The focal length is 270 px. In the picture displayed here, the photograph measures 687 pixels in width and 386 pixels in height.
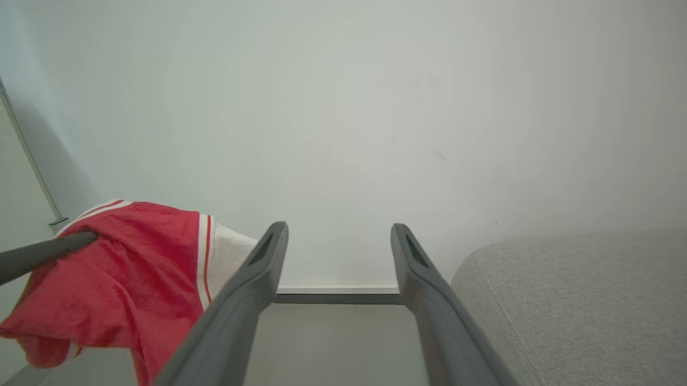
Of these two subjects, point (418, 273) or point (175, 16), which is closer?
point (418, 273)

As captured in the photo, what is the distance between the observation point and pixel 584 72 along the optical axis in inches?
19.32

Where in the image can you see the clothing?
[124,267]

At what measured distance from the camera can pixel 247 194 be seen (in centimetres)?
72.2

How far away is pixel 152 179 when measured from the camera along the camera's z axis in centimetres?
74.9

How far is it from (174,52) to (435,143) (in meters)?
0.644

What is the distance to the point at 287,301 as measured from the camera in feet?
2.777

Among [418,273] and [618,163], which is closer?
[418,273]

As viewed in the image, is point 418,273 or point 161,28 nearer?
point 418,273

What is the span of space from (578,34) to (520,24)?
0.114 metres

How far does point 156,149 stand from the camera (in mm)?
709

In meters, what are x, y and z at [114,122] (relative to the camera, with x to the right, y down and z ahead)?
(-0.622, -0.250, 0.696)

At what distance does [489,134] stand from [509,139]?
0.044 meters

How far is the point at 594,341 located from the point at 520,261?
0.466ft

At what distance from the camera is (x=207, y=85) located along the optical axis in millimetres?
620

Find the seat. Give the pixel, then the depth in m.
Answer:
(579,301), 0.274 m

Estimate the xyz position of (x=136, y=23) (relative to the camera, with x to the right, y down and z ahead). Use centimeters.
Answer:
(-47.8, -44.6, 58.4)

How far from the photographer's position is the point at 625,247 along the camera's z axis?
0.334 meters

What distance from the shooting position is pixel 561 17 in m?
0.463
